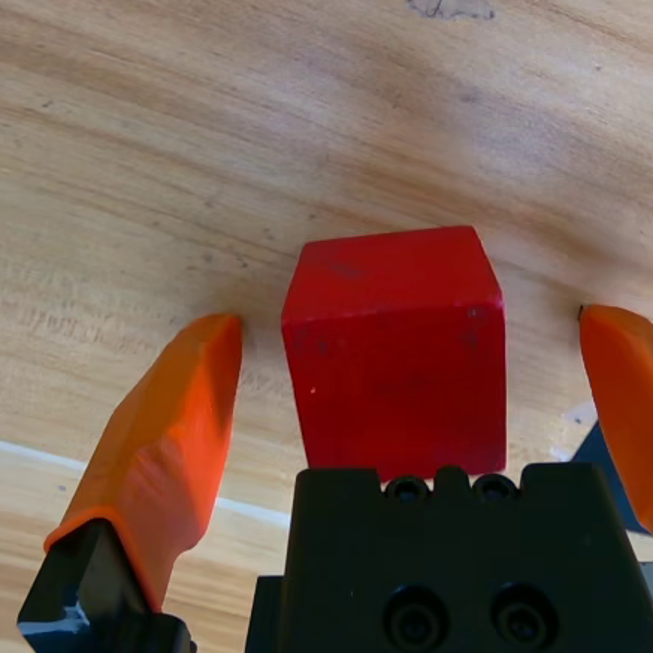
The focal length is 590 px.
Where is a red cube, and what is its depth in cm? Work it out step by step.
Location: (396, 347)
Endpoints: (287, 363), (506, 347)
Apparent size = sqrt((506 - 287)**2 + (363 - 347)**2) = 220 px
Actual size ~ 3.9 cm
Depth = focal length * actual size / apparent size = 590 * 3.9 / 220 = 10.5 cm
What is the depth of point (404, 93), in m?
0.12
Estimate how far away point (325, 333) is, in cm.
10.3
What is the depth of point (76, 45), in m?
0.12
